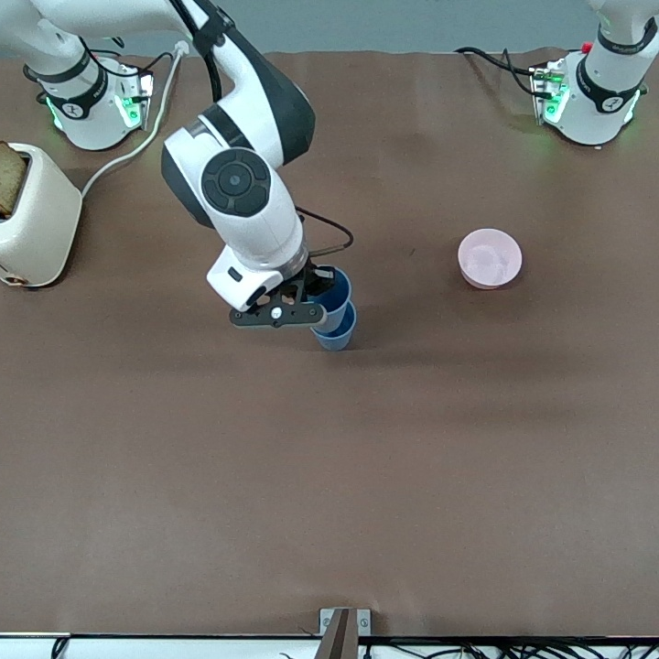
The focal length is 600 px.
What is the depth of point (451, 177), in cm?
126.5
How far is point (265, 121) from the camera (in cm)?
64.0
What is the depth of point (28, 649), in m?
0.968
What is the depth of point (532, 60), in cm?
135.6
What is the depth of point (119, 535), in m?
1.023
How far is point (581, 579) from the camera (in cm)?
98.0
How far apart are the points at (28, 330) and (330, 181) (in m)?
0.663
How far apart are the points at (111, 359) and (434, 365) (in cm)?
60.4
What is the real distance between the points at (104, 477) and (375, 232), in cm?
68.4
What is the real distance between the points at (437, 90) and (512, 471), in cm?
83.4
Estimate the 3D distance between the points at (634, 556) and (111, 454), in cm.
90.7
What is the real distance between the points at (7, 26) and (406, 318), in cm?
83.2
